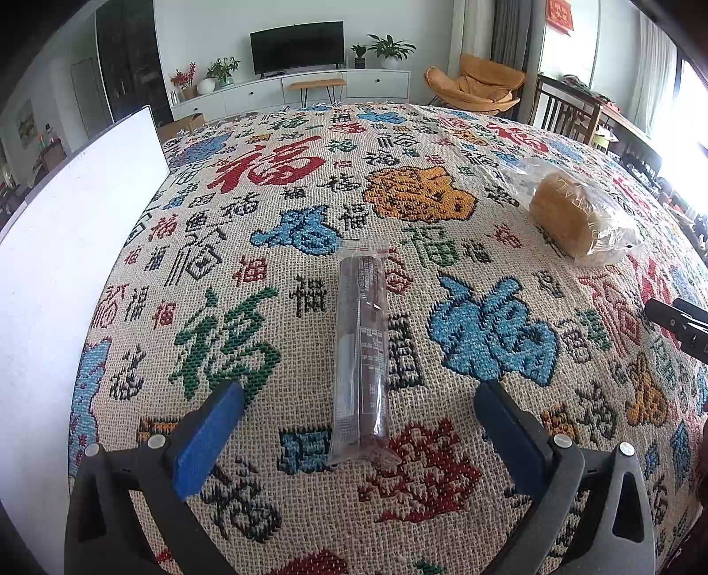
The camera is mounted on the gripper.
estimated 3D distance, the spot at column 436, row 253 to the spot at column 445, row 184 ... 0.09 metres
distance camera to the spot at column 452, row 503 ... 0.08 metres
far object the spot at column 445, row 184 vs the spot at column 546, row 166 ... the spot at column 546, row 166
